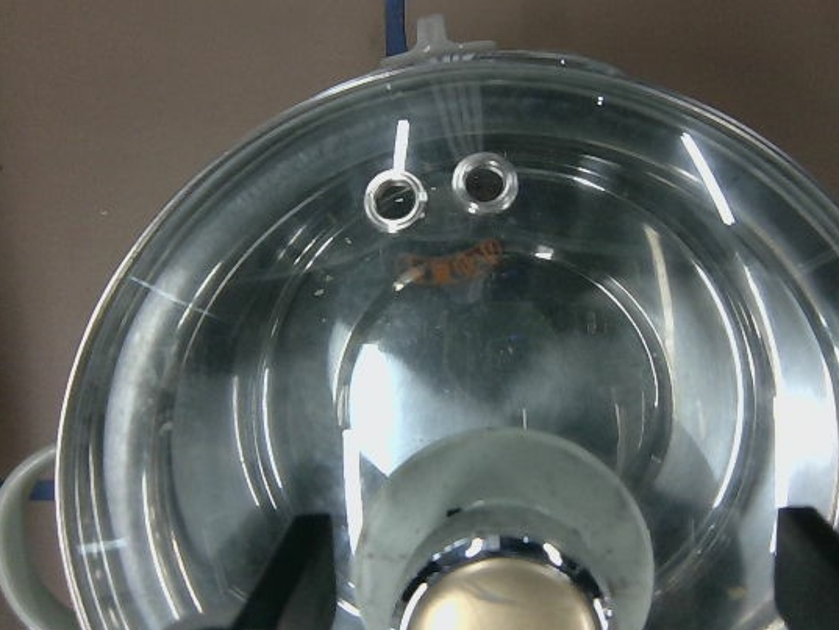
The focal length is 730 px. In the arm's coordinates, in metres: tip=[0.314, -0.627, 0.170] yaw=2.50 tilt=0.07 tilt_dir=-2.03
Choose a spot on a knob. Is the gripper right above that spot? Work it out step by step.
Knob: pixel (500, 608)
Spot straight below the gripper: (548, 524)
Offset right in the image ≈ -0.011 m
Offset up in the image ≈ -0.007 m
Image right, in the arm's axes = (cos(yaw), sin(yaw)) = (cos(2.50), sin(2.50)) = (-0.801, 0.598)
Image up, in the arm's axes = (-sin(yaw), cos(yaw)) = (-0.598, -0.801)
Move = offset right × image right + offset up × image up = -0.011 × (-0.801, 0.598) + (-0.007) × (-0.598, -0.801) = (0.013, -0.001) m
New position = tip + move = (0.314, -0.627) + (0.013, -0.001) = (0.327, -0.628) m
Distance to move = √(0.013² + (-0.001)²) = 0.013 m
Lined up (within 0.02 m)? 0.013 < 0.02, so yes
